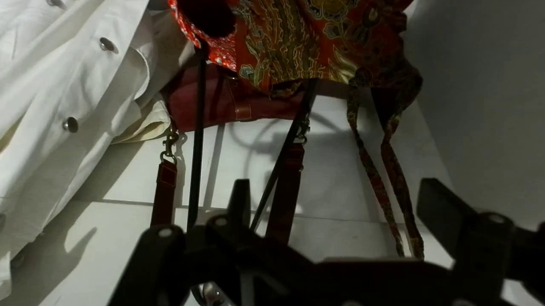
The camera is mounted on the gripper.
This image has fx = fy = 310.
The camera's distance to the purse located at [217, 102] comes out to 19.4 inches.
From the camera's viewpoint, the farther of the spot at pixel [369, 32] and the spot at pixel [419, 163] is the spot at pixel [419, 163].
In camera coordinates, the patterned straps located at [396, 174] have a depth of 18.2 inches.
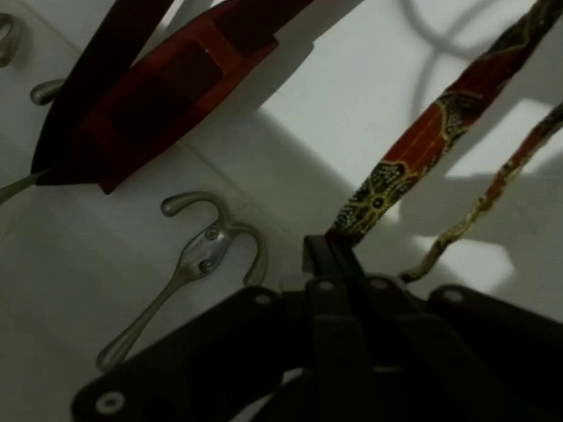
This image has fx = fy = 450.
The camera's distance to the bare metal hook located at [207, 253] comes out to 9.9 inches.
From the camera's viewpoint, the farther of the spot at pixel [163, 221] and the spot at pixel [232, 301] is the spot at pixel [163, 221].
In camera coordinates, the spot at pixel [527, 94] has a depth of 11.5 inches.
